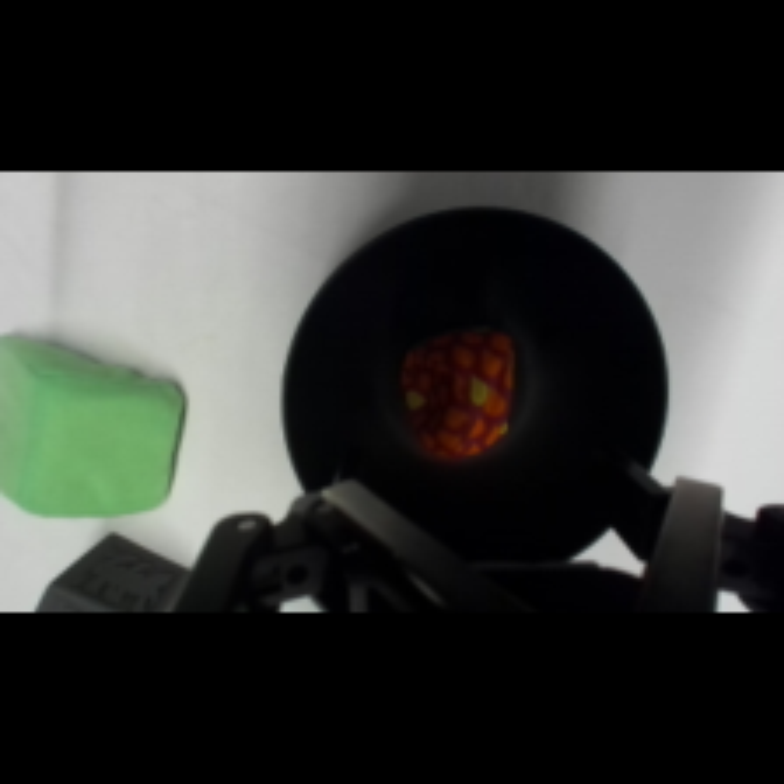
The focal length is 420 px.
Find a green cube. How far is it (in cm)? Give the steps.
Location: (78, 435)
Opposite edges: (92, 362), (92, 516)
Size in the image = 516 - 362 = 154 px
Actual size ≈ 8.2 cm
Distance from the camera = focal length · actual size / size in the image = 420 · 8.2 / 154 = 22.4 cm
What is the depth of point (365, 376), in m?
0.24
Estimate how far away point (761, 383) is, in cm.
26.1
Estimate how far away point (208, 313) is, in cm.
23.9
